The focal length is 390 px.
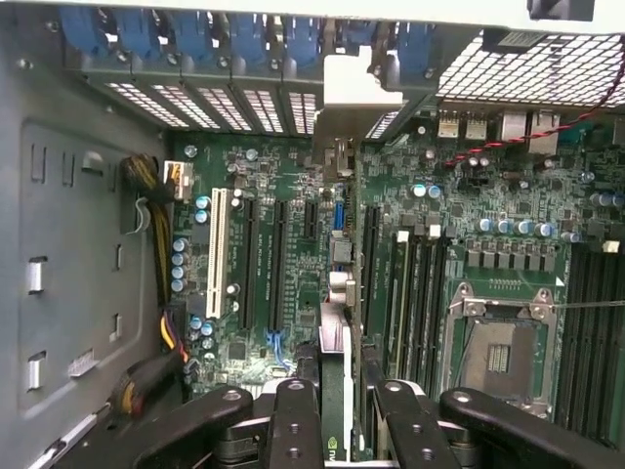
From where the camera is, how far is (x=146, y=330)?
0.247 m

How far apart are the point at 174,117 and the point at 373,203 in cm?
13.6

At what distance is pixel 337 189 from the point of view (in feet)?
0.855

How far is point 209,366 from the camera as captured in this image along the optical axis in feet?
0.876

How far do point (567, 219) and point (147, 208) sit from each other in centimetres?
27.7

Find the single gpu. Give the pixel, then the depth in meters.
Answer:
[334,371], 0.130 meters

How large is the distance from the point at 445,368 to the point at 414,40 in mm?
214

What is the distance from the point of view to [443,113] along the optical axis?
9.44 inches

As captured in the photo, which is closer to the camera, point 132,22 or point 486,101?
point 132,22

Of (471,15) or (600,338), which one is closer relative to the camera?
(471,15)

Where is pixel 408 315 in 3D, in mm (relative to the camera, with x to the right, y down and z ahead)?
(66, 52, 262)

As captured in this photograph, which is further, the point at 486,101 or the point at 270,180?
the point at 270,180

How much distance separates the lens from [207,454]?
0.092 meters

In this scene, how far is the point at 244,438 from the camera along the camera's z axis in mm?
94

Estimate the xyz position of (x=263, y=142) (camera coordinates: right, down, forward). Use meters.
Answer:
(-0.033, -0.066, 0.260)

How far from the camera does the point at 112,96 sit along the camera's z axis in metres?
0.181

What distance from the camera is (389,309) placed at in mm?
263

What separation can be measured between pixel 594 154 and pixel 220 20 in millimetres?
256
